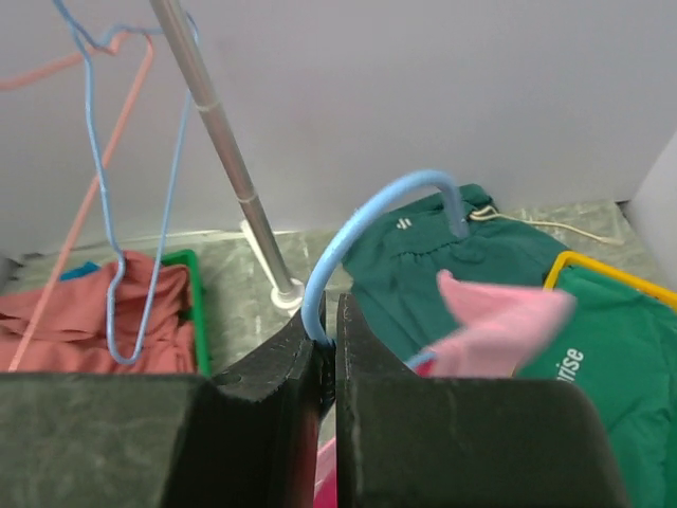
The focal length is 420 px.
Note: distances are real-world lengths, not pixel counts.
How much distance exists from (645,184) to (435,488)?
2.815ft

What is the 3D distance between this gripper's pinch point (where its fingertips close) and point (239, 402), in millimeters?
107

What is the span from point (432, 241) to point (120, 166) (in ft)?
1.696

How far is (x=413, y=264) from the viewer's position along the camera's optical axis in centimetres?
65.2

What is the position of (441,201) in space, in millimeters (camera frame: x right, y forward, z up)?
(165, 721, 87)

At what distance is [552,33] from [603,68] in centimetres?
9.8

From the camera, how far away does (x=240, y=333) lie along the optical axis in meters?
0.657

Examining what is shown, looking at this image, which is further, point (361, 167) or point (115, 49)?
point (361, 167)

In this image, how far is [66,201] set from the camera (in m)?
0.713

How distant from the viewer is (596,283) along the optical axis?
0.571 meters

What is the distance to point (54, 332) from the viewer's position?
1.752 ft

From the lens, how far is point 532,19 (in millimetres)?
496

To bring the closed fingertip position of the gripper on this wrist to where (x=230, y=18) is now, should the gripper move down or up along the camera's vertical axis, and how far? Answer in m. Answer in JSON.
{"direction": "up", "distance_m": 0.295}

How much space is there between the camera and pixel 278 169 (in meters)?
0.678

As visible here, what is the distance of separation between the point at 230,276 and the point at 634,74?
0.677 metres

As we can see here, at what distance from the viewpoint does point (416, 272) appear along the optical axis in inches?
25.48

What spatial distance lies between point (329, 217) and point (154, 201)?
0.310 m

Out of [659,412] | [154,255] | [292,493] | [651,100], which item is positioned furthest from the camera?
[154,255]

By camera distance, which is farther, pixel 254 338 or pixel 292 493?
pixel 254 338

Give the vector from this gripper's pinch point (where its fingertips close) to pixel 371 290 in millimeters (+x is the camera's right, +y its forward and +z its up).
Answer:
(46, 516, -43)

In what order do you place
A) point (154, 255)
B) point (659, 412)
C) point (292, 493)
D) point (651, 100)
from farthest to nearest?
point (154, 255) → point (651, 100) → point (659, 412) → point (292, 493)

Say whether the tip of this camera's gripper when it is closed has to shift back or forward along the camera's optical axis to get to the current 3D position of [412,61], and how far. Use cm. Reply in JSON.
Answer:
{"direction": "forward", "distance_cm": 38.8}

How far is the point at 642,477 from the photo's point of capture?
444 mm

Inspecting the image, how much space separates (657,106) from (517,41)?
253mm

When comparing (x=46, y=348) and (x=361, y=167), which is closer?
(x=46, y=348)

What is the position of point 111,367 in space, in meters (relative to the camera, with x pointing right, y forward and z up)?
(-0.315, 0.552, -0.155)

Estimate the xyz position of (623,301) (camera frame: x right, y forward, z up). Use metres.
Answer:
(0.378, 0.561, -0.067)
